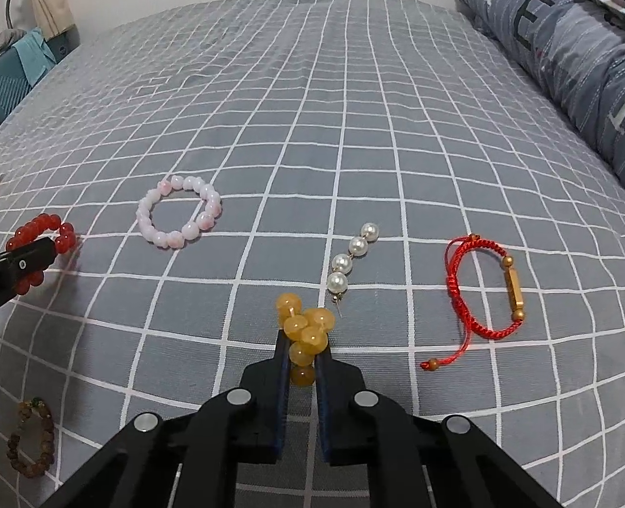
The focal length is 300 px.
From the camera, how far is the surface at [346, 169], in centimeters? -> 23.5 centimeters.
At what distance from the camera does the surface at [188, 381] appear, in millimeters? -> 134 millimeters.
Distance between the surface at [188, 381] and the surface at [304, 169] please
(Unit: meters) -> 0.177 meters.
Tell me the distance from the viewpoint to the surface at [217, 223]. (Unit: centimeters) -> 19.9 centimeters.
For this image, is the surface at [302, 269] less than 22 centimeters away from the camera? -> Yes.
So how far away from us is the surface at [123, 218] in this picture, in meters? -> 0.206 meters.
